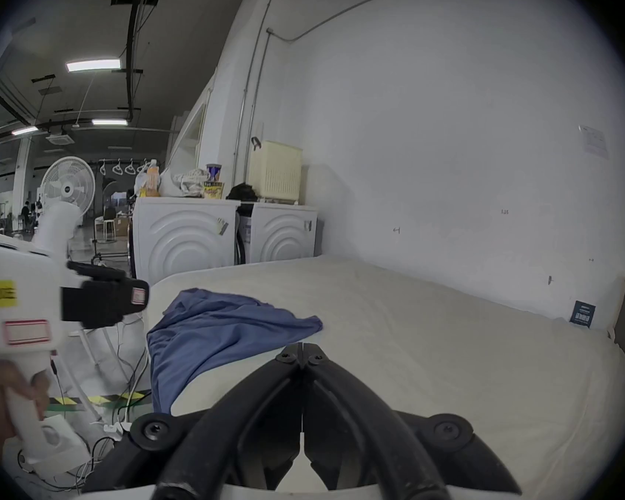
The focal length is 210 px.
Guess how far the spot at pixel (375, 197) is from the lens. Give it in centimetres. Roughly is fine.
approximately 137 cm
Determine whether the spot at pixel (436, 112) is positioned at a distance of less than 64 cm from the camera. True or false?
false
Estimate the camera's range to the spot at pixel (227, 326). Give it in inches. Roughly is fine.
approximately 18 in
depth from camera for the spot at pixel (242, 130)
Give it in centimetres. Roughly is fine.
approximately 187 cm
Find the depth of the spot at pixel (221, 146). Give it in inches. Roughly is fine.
approximately 70 in
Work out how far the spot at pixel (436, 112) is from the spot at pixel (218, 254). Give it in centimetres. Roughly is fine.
approximately 156 cm
